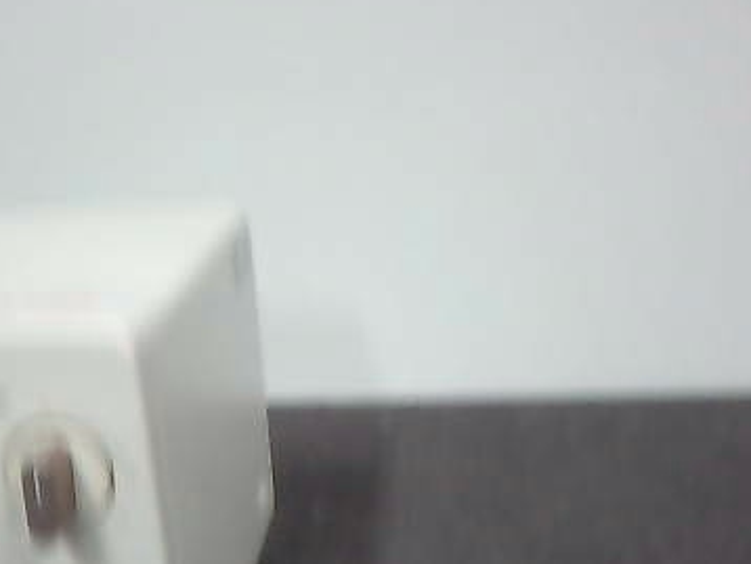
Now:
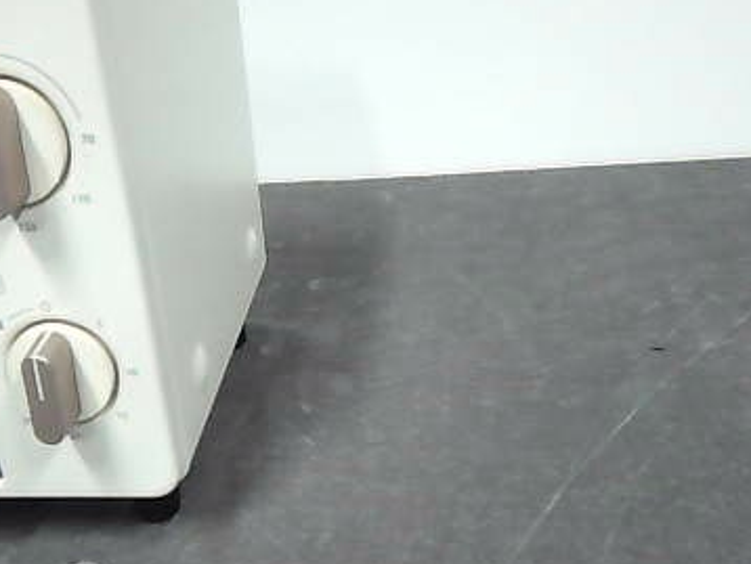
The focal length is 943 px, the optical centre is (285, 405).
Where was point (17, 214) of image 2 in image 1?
[63, 528]
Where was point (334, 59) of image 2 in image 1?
[340, 293]
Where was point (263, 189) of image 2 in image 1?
[272, 403]
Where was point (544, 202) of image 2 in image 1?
[533, 431]
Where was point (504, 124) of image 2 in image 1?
[496, 354]
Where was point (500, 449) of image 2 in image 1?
out of view
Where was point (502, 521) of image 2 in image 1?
out of view
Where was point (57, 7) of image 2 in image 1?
[111, 379]
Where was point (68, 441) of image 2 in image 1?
out of view
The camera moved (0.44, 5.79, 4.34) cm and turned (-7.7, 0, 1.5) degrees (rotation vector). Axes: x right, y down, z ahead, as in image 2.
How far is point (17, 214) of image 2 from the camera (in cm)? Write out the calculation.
Match in image 1: (63, 528)
Lens distortion: small
Without the rotation = (63, 528) rotated by (7.7, 0, -1.5) degrees = (67, 406)
Disparity in y = 406 − 214 = 192 px
Pixels from centre = 406 − 405 = 1 px
Depth = (focal length × move down − pixels from centre × move ahead) ÷ disparity = (943 × 5.79 − 1 × 4.34) ÷ 192 = (5459.97 − 4.34) ÷ 192 = 5455.63 ÷ 192 = 28.4 cm
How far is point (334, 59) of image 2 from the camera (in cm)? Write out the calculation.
Match in image 1: (340, 293)
Lens distortion: small
Without the rotation = (340, 293) rotated by (7.7, 0, -1.5) degrees = (337, 160)
Disparity in y = 160 − 59 = 101 px
Pixels from centre = 160 − 405 = -245 px
Depth = (focal length × move down − pixels from centre × move ahead) ÷ disparity = (943 × 5.79 − (-245) × 4.34) ÷ 101 = (5459.97 − (-1063.3)) ÷ 101 = 6523.27 ÷ 101 = 64.6 cm
